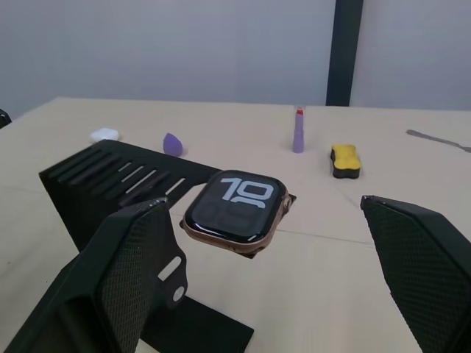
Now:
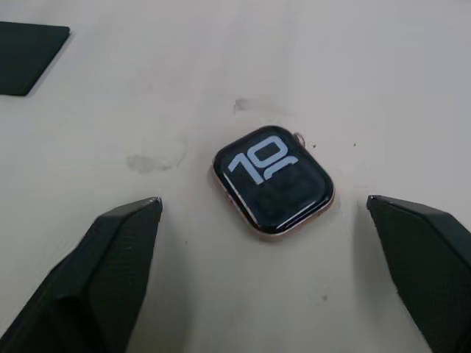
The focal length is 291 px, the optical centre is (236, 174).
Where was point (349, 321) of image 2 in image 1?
out of view
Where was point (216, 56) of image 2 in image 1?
[345, 343]
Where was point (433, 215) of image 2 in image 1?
on the gripper
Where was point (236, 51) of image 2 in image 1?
[357, 337]
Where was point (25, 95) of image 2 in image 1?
out of view
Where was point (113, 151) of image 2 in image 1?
out of view
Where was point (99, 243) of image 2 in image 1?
on the gripper
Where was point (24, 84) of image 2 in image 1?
out of view
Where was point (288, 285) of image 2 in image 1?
out of view
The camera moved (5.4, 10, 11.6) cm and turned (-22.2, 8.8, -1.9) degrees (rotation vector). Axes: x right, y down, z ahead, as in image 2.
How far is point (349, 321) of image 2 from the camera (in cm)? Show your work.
In image 1: out of view, so can't triangulate
Depth ≈ 8.4 cm
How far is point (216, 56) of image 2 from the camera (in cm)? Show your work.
In image 1: (345, 343)
Lens distortion: small
With the camera's turn undone = (345, 343) rotated by (22.2, -8.8, 1.9) degrees = (283, 213)
Shift in y = 213 − 56 = 157 px
Pixels from centre = 213 − 174 = 39 px
Depth = (focal length × move down − pixels from centre × move ahead) / shift = (291 × 10 − 39 × 11.6) / 157 = (2910 − 452.4) / 157 = 2457.6 / 157 = 15.7 cm
